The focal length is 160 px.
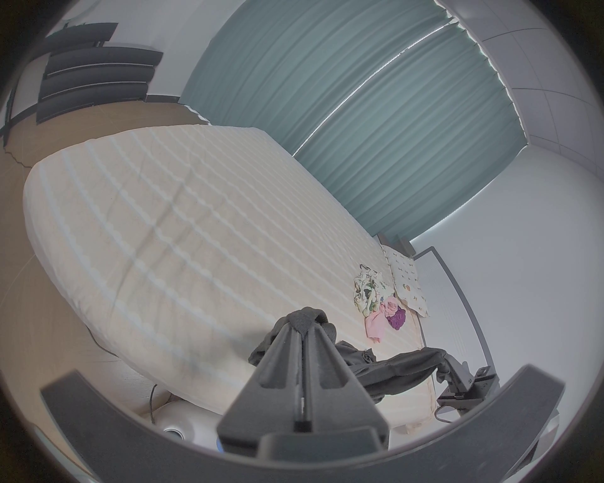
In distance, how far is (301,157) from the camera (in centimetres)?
155.9

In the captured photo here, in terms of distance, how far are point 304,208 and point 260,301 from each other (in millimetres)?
569

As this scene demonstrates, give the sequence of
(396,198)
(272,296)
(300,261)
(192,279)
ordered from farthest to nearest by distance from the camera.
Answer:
(396,198)
(300,261)
(272,296)
(192,279)

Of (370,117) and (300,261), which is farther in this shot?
(370,117)

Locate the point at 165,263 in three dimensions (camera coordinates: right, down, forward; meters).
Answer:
(-0.258, 0.043, 0.254)

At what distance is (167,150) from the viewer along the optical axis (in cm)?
38.9

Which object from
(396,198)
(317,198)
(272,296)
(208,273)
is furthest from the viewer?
(396,198)

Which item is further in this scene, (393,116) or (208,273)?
(393,116)

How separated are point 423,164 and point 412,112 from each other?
52.5 cm

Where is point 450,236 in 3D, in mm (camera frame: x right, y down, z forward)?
(1580, -44, 1340)

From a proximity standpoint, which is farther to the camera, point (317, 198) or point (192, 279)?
point (317, 198)

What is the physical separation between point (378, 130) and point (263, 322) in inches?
68.06

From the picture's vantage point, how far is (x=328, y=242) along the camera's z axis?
2.563 ft

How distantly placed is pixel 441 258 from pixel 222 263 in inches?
71.88

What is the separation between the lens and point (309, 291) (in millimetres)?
495

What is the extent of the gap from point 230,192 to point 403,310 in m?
1.014

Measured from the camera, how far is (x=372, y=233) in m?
1.915

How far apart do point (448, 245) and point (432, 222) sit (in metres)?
0.432

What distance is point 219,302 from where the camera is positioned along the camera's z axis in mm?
292

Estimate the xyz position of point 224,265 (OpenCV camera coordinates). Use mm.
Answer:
(-174, 55, 348)

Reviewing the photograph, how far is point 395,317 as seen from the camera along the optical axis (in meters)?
0.754

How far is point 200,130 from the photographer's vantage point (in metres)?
0.576

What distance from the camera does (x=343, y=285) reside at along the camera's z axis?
64.8cm
